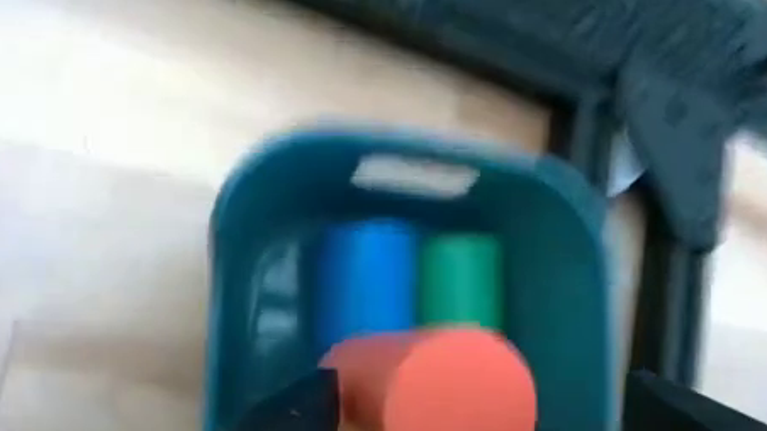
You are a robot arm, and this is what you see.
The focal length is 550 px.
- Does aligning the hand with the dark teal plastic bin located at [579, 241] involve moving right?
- Yes
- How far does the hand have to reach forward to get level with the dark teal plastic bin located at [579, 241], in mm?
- 52 mm
